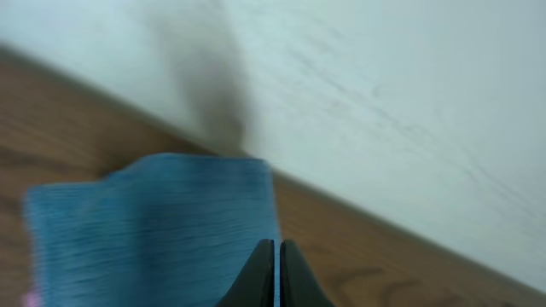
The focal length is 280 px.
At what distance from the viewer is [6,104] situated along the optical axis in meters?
0.245

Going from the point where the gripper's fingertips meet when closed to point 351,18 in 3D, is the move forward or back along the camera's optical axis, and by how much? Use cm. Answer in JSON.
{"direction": "forward", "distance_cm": 12.8}

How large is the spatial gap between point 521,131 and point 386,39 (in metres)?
0.188

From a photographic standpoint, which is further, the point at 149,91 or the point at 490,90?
the point at 149,91

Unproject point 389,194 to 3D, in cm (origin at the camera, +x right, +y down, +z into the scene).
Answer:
(17.5, 6.1, 42.3)

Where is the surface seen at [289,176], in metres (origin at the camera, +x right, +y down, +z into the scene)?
(0.020, 0.032, 0.386)

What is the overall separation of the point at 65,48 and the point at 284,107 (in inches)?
9.07

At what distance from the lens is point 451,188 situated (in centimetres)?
38.9

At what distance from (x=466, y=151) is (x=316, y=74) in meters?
0.206

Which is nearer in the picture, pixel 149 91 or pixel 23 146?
pixel 23 146

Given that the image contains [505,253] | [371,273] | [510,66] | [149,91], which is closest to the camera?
[510,66]

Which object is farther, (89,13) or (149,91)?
(149,91)

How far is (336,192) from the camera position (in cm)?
42.8

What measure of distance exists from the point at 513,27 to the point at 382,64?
3.74 inches

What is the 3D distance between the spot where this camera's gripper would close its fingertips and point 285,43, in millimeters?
203

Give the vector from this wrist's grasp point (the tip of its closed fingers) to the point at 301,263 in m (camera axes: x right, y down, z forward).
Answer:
(0.008, -0.005, -0.022)

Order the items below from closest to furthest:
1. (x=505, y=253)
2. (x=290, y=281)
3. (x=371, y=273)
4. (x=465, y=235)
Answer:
1. (x=290, y=281)
2. (x=371, y=273)
3. (x=465, y=235)
4. (x=505, y=253)

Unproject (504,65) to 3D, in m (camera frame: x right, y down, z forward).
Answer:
(0.196, -0.076, 0.233)

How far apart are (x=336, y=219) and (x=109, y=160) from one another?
29.7 cm

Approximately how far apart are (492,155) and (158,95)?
39.4 cm

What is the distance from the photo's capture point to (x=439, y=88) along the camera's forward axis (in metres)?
0.262

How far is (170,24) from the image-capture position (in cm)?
24.7

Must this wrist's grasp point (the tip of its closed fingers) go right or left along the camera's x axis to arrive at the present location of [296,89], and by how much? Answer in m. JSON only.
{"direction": "right", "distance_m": 0.023}

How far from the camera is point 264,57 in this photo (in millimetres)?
263

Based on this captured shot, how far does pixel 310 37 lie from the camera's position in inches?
9.48

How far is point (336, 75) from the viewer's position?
0.879ft

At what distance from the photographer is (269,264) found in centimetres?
7.3
